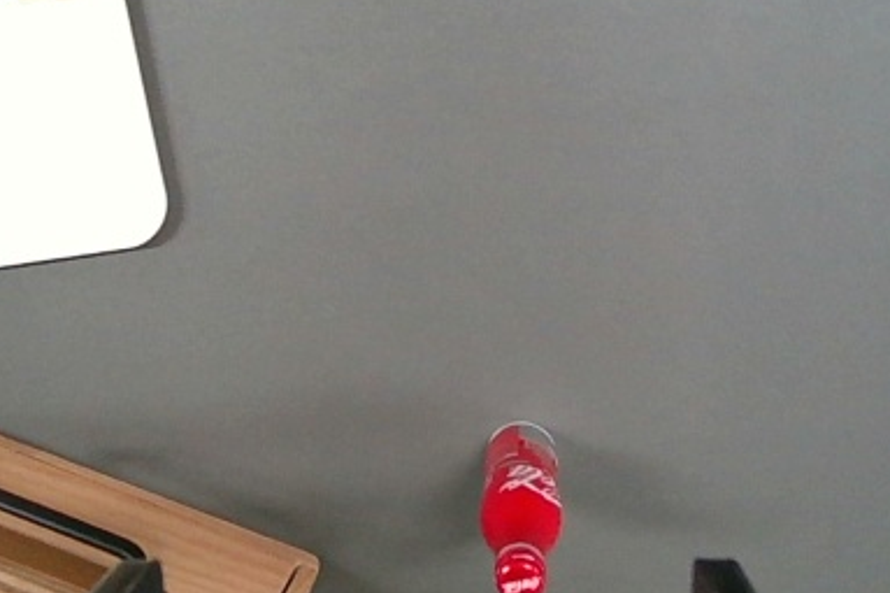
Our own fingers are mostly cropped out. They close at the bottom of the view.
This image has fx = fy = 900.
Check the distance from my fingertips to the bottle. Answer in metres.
Measured at the fingertips, my distance to the bottle is 0.402 m.
